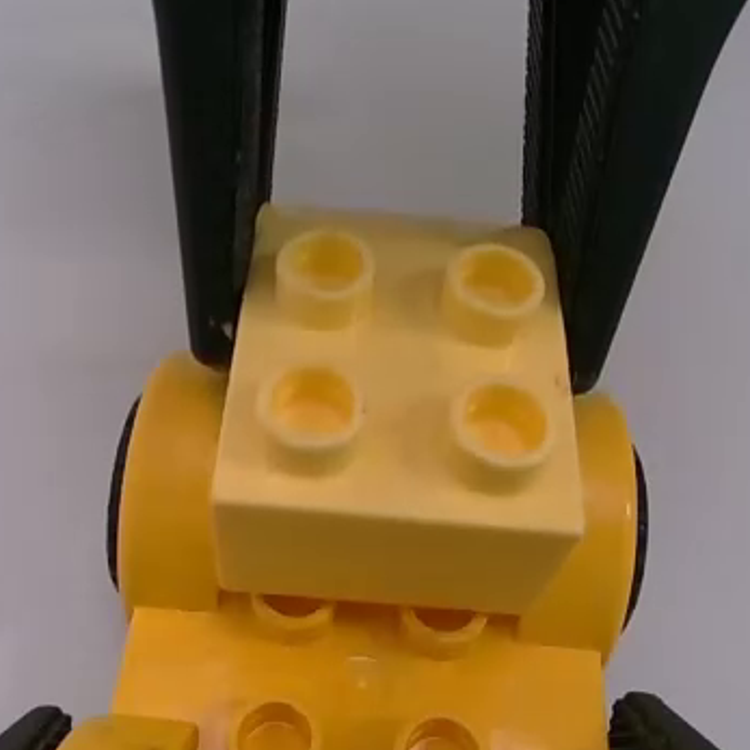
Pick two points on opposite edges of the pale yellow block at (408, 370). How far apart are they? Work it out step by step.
Real size ≈ 4.1 cm
Edges: (390, 605), (421, 219)
Size in the image = √((421 − 390)² + (605 − 219)²) = 387 px
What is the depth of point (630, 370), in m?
0.143
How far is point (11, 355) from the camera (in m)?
0.139
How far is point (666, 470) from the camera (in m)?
0.131
